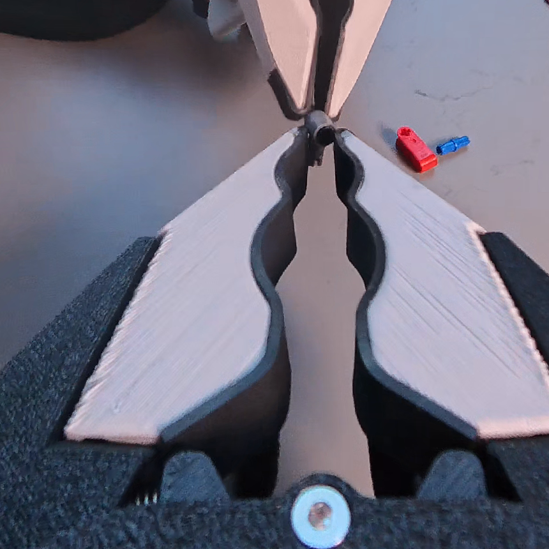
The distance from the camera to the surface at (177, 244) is 9.6 cm.
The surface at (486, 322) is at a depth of 7.8 cm.
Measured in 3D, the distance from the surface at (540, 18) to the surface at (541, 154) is 9.9 cm.
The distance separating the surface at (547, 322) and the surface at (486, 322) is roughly 0.9 cm.
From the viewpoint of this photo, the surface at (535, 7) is 25.4 cm away.
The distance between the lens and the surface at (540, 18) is 25.0 cm.
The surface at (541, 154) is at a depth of 21.2 cm.
